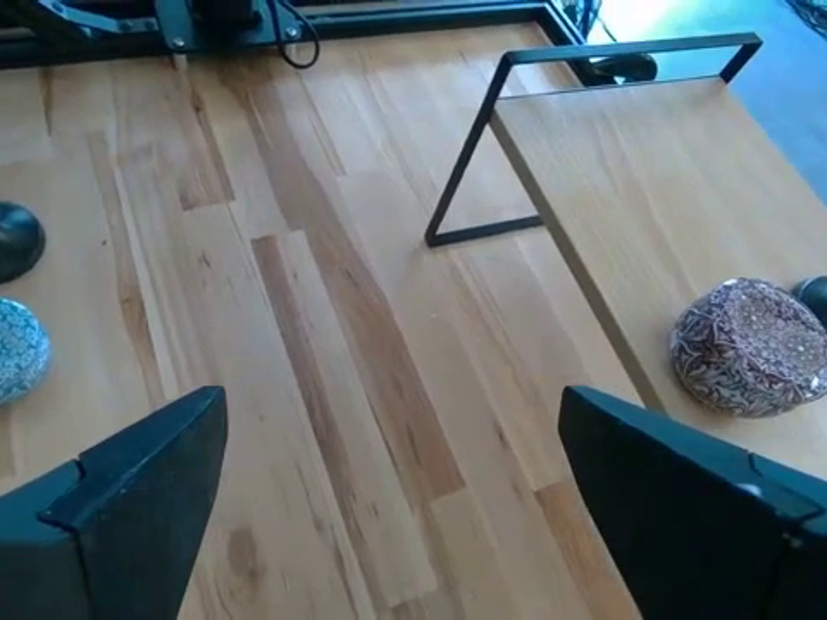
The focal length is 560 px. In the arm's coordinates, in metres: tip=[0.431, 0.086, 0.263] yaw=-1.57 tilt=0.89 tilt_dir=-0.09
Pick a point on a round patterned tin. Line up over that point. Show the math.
Round patterned tin: pixel (752, 350)
Where the gripper would land: (321, 559)
Gap right in the image: about 0.175 m
Gap up in the image: about 0.068 m
Image right, in the arm's axes = (cos(yaw), sin(yaw)) = (cos(-1.57), sin(-1.57)) = (0.001, -1.000)
Image up, in the arm's axes = (-sin(yaw), cos(yaw)) = (1.000, 0.001)
Move = gap right * image right + gap up * image up = 0.175 * (0.001, -1.000) + 0.068 * (1.000, 0.001) = (0.068, -0.175) m
Goal = tip + move = (0.431, 0.086) + (0.068, -0.175) = (0.499, -0.089) m
Distance to move = sqrt(0.068^2 + (-0.175)^2) = 0.188 m
Lined up already (within 0.02 m)? 0.188 >= 0.02, so no
